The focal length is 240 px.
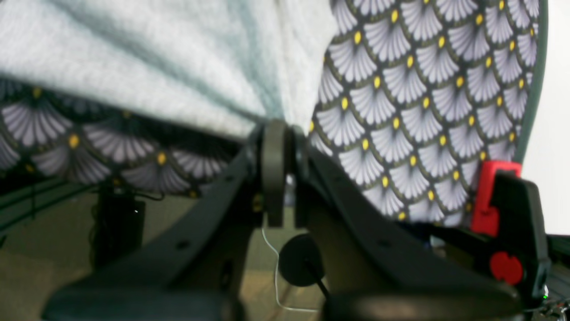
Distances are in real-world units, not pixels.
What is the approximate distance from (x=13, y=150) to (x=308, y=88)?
5.72 inches

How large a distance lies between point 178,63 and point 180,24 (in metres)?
0.021

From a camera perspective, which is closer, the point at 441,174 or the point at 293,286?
the point at 441,174

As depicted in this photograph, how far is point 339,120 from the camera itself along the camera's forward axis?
14.8 centimetres

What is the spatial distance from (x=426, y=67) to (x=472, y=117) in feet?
0.171

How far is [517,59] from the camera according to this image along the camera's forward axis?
0.172 meters

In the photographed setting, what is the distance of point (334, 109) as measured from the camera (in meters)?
0.146

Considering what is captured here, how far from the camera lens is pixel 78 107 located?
0.118m

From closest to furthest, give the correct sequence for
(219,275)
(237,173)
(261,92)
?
(219,275) < (237,173) < (261,92)

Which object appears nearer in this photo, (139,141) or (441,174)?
(139,141)

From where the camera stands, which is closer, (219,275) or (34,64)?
(219,275)

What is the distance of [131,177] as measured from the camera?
5.02 inches

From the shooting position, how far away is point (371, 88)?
0.492 ft

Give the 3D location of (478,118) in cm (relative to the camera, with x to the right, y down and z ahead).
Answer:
(13.6, -3.0, 17.2)

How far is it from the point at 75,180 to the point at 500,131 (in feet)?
0.892

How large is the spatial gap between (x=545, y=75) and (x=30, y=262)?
3.758ft

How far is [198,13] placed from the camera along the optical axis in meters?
0.118

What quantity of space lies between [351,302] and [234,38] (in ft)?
0.392

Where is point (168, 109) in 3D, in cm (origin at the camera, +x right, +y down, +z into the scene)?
(-5.3, -2.3, 11.0)

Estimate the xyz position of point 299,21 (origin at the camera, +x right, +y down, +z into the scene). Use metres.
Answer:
(0.007, -0.073, 0.127)

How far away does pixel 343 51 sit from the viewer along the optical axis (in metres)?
0.143

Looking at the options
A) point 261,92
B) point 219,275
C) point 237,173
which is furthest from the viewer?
point 261,92

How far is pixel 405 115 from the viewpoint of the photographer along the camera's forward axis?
158 mm
